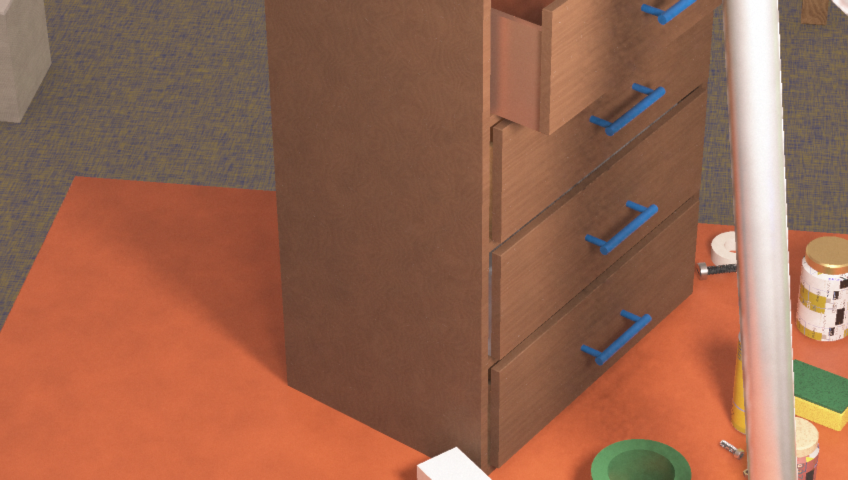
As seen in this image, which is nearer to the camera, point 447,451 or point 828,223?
point 447,451

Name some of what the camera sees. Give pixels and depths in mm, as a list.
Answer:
- jar [824, 290]: 2735 mm
- sponge [820, 395]: 2652 mm

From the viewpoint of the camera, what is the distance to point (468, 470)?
2540 millimetres

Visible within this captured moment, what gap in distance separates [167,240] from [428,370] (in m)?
0.571

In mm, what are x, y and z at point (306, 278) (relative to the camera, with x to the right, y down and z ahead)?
(-136, 45, 2604)

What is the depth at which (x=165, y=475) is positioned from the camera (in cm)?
260.0

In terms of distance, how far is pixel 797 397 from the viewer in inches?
104.69

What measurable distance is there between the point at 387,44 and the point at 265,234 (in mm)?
706

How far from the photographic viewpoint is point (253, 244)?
116.79 inches

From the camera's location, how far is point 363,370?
2.621m

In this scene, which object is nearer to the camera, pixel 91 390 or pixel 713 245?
pixel 91 390

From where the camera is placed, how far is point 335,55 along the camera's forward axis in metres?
2.387

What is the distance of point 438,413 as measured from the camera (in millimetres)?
2571

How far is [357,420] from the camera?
267.5cm

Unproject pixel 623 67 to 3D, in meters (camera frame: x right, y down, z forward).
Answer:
(0.208, -0.180, 2.349)

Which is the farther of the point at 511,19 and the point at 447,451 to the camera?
the point at 447,451

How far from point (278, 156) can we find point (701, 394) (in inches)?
23.54

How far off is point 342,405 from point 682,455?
0.414m
